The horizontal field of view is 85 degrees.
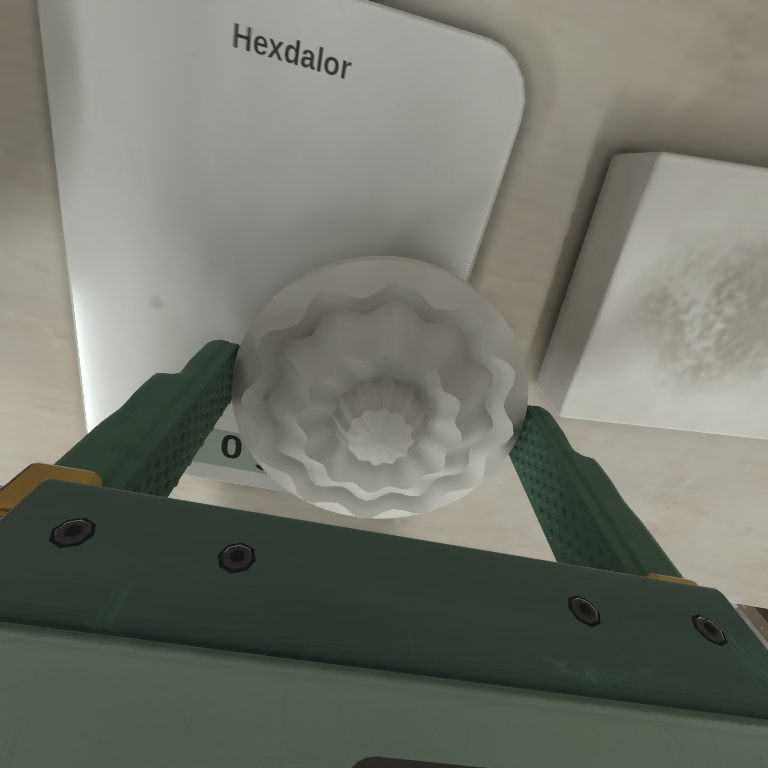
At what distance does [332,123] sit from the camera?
15.4 cm

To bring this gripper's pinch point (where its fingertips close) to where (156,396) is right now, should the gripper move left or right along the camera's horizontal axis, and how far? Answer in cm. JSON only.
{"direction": "left", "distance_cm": 5.6}

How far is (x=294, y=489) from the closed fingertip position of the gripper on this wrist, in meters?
0.048

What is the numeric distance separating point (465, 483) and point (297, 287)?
94mm

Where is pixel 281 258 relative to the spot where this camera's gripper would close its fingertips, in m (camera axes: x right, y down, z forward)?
(-0.042, -0.058, 0.023)

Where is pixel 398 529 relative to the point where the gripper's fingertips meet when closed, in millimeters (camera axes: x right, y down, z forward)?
(11, 91, 122)

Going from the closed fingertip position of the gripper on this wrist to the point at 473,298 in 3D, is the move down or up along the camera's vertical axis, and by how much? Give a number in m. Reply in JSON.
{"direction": "up", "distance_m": 0.031}

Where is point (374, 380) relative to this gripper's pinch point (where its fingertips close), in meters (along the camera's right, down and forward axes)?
(-0.002, -0.006, -0.019)

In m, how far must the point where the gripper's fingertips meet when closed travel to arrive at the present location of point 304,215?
0.081

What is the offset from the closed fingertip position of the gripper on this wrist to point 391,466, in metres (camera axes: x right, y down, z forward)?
(0.004, 0.024, -0.005)

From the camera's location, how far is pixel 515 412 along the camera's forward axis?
145 millimetres

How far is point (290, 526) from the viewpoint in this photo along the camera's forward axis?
62 mm

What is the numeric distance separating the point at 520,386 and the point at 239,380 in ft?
0.310

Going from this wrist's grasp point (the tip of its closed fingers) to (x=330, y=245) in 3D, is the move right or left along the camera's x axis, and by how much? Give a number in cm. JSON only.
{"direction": "left", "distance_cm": 2.1}

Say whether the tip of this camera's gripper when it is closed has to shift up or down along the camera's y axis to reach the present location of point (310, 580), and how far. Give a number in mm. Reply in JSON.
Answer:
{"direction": "down", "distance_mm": 21}

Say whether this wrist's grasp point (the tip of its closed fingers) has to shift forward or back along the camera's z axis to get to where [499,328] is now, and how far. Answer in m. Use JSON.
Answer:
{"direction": "back", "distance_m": 0.021}

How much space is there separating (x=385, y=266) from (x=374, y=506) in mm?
93

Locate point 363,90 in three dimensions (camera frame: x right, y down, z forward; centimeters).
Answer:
(-0.7, -10.5, 14.9)

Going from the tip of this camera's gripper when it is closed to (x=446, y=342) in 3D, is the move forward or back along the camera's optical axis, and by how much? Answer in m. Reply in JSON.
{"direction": "back", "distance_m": 0.024}

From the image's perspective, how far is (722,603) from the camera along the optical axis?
0.226 feet
